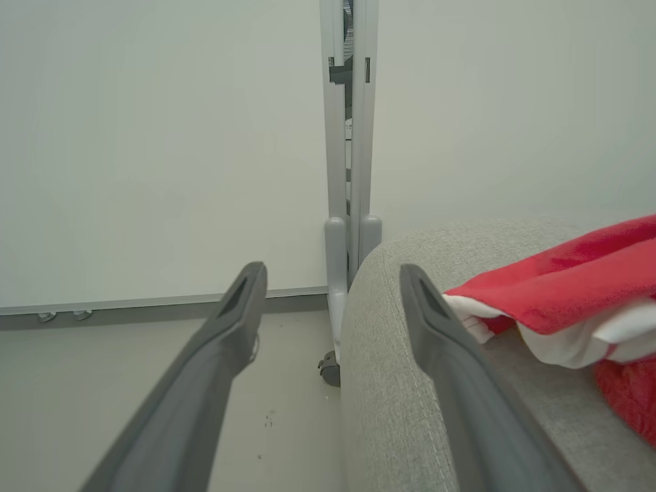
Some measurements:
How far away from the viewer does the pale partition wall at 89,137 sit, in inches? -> 20.8 in
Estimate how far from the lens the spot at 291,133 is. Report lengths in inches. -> 21.8 in
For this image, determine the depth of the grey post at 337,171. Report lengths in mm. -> 591 mm
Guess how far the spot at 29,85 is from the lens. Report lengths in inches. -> 19.0 in
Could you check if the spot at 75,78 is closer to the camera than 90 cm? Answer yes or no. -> yes
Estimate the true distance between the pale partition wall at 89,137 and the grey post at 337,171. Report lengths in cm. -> 41.4 cm
